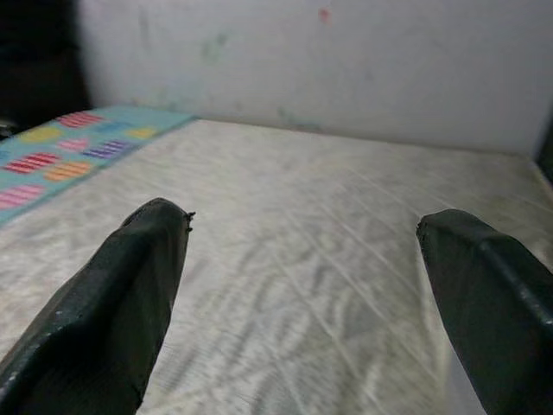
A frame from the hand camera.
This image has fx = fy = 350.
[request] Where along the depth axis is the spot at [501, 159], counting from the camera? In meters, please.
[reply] 1.055 metres
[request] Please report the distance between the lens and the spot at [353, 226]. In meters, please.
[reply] 0.787 metres
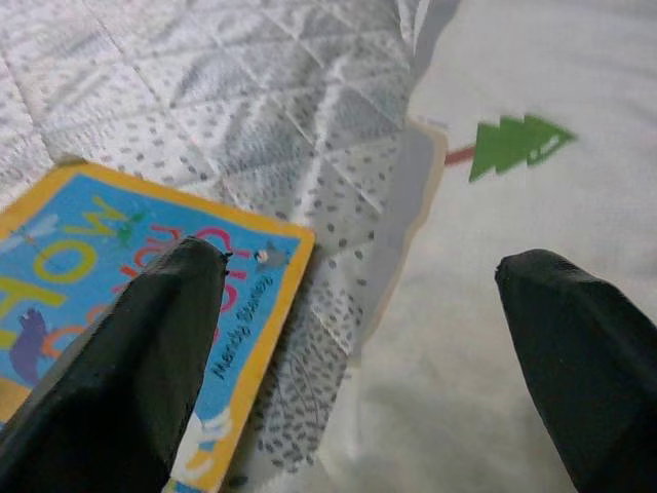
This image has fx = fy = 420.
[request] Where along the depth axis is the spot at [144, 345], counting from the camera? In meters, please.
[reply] 0.061 metres
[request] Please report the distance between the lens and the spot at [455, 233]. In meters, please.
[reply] 0.180 metres
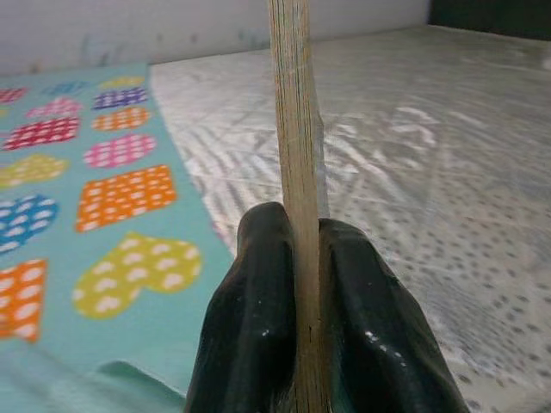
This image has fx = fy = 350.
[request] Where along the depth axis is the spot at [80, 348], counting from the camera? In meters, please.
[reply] 0.294 metres
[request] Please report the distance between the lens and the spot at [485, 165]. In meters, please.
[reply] 0.507 metres
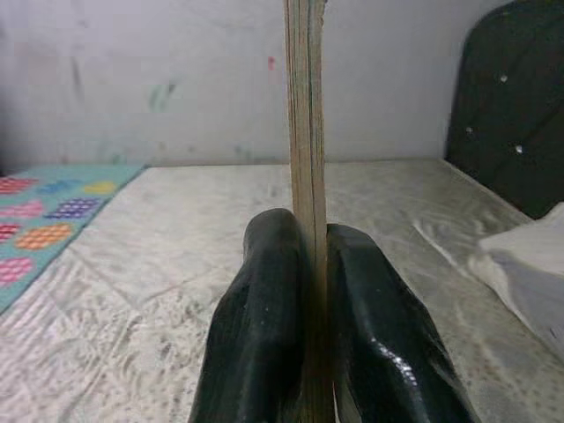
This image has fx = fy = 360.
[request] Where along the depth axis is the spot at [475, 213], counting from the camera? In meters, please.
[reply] 1.025 metres
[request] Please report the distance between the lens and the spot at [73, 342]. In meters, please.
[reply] 0.616 metres
